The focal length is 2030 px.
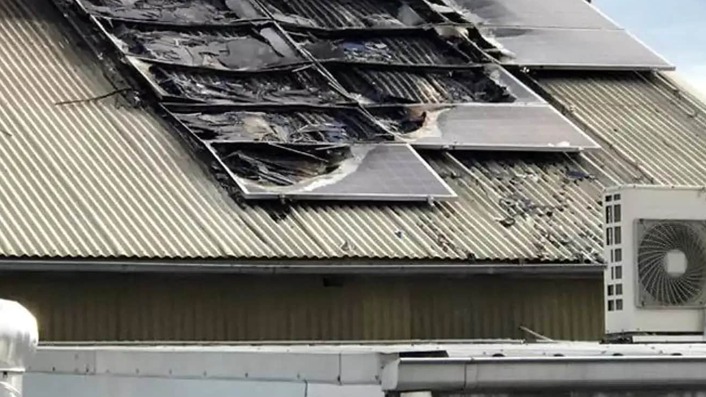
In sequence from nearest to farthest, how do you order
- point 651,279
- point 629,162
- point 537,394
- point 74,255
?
point 537,394 < point 651,279 < point 74,255 < point 629,162

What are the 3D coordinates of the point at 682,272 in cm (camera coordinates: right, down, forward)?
(288, 64, 1772)

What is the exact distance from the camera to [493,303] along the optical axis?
78.2ft

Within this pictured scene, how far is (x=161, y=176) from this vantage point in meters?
23.8

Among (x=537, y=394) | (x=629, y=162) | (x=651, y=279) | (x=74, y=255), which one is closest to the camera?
(x=537, y=394)

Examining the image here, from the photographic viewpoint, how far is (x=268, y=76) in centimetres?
2669

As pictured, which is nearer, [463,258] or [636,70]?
[463,258]

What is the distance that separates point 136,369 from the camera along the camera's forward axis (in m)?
14.8

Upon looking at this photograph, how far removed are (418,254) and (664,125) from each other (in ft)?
21.3

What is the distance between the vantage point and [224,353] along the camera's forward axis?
13.9 metres

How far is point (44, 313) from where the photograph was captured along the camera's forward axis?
21.9 m

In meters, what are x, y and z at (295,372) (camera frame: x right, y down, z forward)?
(-0.37, 1.12, 13.06)

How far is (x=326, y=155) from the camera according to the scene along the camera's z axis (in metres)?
24.8

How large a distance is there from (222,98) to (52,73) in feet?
7.32

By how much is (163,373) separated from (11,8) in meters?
14.4

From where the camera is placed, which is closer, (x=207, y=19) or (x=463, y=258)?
(x=463, y=258)

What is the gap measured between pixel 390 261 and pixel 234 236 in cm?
179

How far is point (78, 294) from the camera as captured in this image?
72.4 feet

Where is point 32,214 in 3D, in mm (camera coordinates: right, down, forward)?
(-3543, 174, 22392)

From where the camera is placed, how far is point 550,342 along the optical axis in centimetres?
2039

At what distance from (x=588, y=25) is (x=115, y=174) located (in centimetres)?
989

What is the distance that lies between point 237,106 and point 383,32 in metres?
4.16

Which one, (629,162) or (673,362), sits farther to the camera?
(629,162)
